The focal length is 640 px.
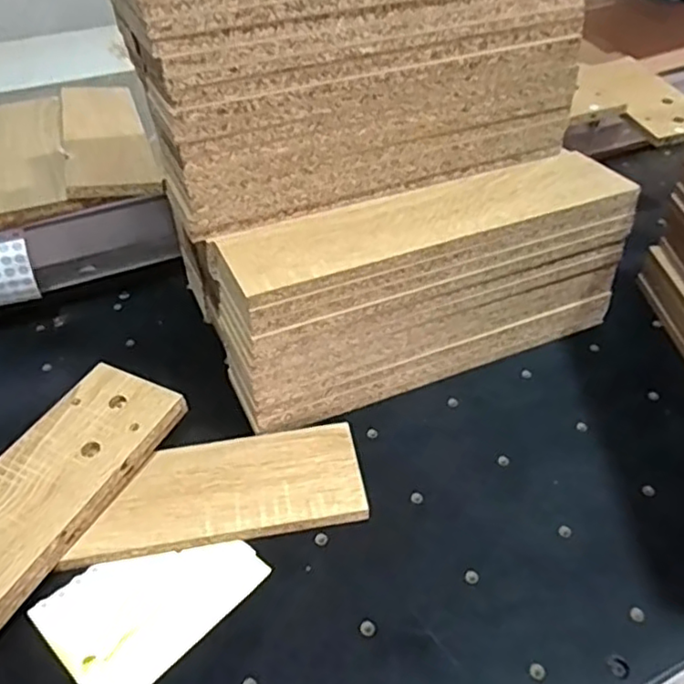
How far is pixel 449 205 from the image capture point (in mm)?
564

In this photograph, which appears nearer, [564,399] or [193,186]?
[193,186]

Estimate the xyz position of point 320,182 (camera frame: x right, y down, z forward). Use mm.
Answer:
(-18, -137, 554)

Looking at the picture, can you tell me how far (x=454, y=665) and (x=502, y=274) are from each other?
317 millimetres

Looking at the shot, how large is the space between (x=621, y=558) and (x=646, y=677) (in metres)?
0.087

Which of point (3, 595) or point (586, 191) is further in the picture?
point (586, 191)

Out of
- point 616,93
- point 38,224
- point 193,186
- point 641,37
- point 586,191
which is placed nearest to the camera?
point 193,186

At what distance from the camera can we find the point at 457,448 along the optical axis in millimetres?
541

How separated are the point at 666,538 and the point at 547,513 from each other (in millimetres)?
85

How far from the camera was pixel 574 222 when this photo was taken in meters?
0.569

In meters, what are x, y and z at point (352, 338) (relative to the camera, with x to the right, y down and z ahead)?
(0.009, -0.003, 0.537)

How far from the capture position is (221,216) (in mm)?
535

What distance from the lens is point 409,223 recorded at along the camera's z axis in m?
0.545

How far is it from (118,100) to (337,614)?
71.8cm

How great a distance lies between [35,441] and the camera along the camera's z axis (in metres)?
0.512

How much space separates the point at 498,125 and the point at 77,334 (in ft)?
1.569

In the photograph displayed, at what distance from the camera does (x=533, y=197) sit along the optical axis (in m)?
0.575

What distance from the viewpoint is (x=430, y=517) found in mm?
491

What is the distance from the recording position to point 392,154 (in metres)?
0.566

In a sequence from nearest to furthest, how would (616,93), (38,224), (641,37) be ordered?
1. (38,224)
2. (616,93)
3. (641,37)

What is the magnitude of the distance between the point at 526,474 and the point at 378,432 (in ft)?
0.417

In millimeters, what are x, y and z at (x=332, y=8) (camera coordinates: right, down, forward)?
(-7, -250, 482)

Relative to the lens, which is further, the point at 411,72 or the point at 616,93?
the point at 616,93
